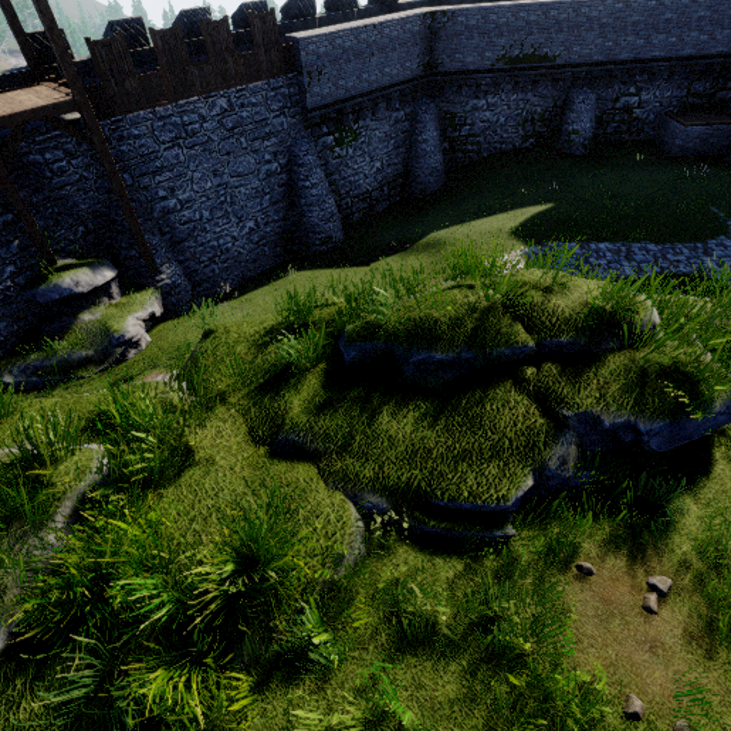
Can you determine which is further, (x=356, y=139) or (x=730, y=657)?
(x=356, y=139)

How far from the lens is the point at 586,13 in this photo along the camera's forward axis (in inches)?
868

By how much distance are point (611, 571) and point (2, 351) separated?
17419mm

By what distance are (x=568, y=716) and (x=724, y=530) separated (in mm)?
2909

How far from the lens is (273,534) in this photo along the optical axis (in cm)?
485

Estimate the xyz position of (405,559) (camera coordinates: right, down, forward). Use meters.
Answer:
(0.44, 2.19, 5.10)

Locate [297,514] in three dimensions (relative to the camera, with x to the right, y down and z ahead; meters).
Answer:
(-0.77, 1.68, 5.09)

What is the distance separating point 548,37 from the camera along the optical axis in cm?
2269

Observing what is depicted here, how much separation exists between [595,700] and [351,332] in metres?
4.64

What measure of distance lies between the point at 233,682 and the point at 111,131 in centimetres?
1745

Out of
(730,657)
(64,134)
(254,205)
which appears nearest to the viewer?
(730,657)

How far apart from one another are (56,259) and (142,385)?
1202 cm

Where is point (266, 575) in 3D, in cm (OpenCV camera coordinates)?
(-97, 205, 439)

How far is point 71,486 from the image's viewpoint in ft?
15.6

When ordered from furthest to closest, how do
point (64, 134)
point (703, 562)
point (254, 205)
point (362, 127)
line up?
point (362, 127) → point (254, 205) → point (64, 134) → point (703, 562)

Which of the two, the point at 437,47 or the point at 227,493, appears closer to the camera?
the point at 227,493

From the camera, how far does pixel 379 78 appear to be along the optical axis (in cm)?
2173

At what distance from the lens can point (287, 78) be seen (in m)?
19.0

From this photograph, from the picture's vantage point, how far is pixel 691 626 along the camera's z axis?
14.9 ft

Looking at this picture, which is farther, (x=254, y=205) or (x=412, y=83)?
(x=412, y=83)

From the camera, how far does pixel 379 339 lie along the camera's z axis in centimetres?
614

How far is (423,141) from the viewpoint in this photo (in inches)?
992

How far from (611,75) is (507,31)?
6.16m
